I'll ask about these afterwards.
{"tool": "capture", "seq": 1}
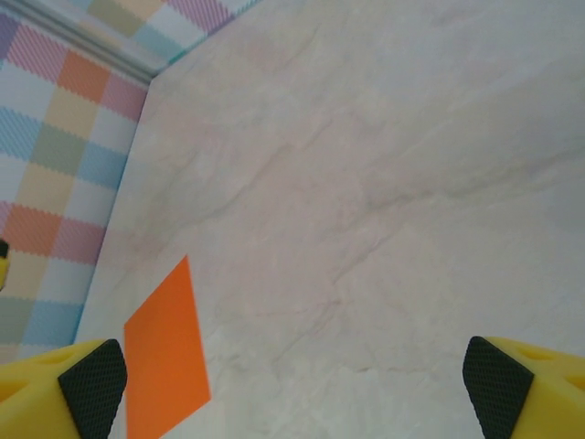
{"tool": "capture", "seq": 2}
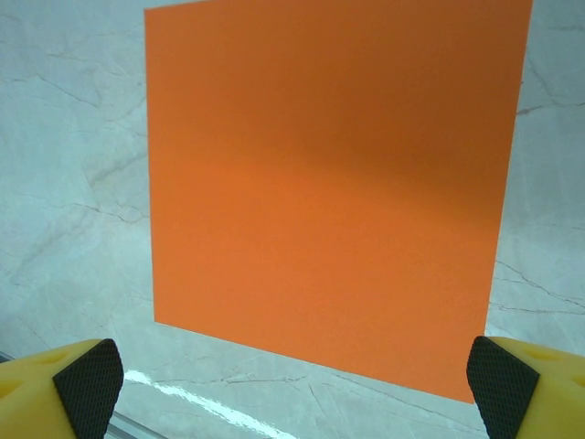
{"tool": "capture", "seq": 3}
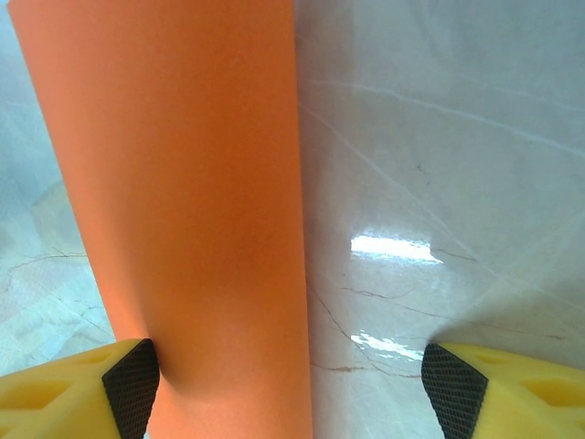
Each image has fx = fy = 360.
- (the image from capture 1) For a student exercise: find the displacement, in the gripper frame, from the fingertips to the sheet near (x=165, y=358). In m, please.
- 0.157 meters to the left; 0.282 meters down; 0.259 meters forward.
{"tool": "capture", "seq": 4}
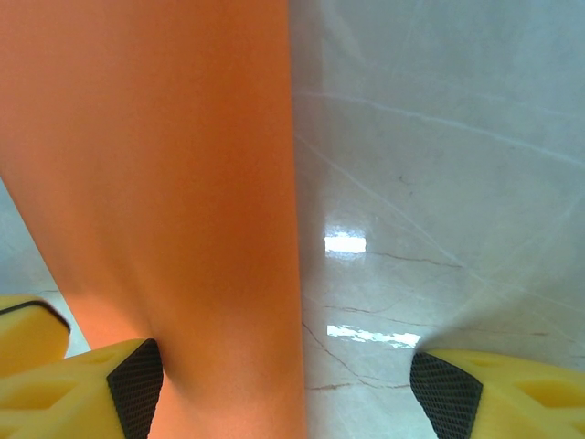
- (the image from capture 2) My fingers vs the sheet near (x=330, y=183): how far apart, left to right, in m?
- 0.019 meters to the right.
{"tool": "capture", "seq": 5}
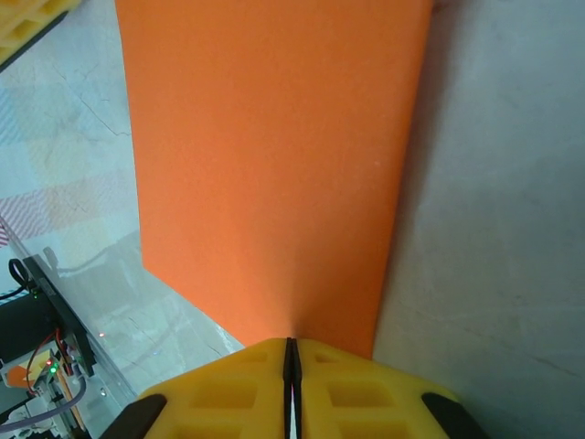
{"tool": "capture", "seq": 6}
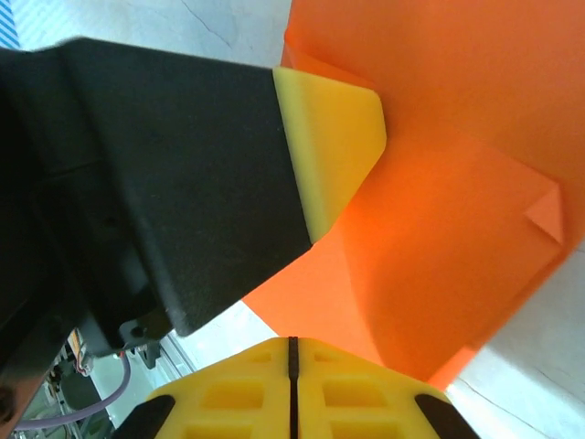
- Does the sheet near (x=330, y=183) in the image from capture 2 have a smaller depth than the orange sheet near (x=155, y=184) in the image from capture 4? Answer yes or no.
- No.
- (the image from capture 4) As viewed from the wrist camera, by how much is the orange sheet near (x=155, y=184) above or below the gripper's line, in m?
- 0.046 meters up.
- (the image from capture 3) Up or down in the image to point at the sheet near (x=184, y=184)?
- Up.
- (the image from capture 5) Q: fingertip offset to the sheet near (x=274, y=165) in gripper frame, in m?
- 0.004 meters to the left; 0.050 meters up; 0.005 meters forward.
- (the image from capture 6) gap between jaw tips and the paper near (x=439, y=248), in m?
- 0.048 meters.
